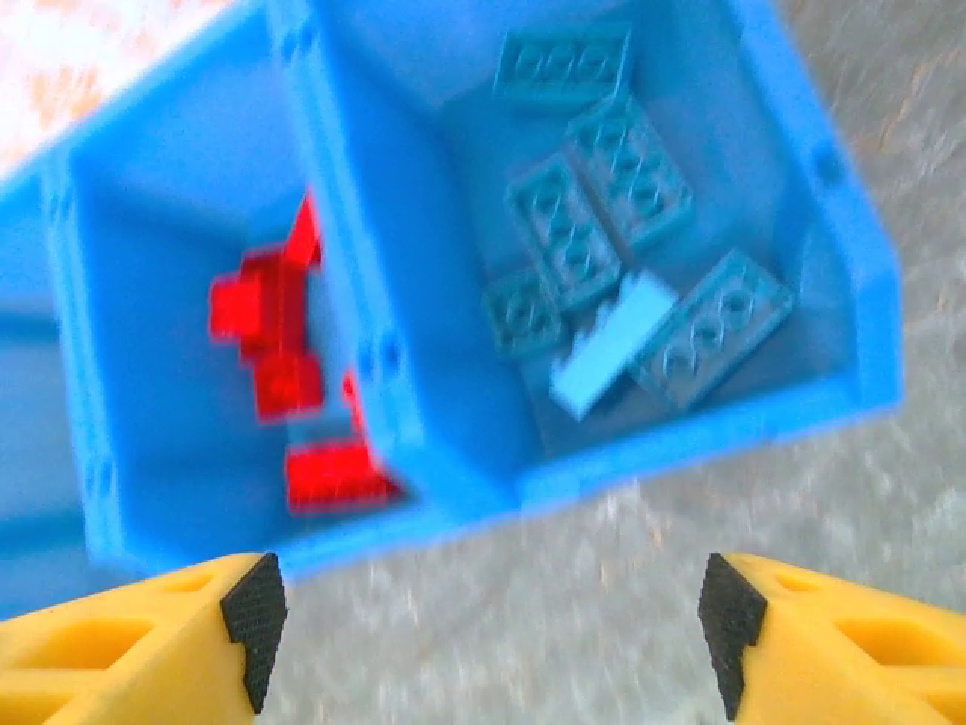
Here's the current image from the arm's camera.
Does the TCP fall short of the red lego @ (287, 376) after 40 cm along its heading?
no
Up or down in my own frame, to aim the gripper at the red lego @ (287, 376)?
down
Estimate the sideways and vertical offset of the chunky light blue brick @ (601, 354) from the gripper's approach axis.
right: 4.7 cm / down: 3.5 cm
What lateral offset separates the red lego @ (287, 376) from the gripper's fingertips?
left: 11.3 cm
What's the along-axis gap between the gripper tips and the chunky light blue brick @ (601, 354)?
15.5 cm
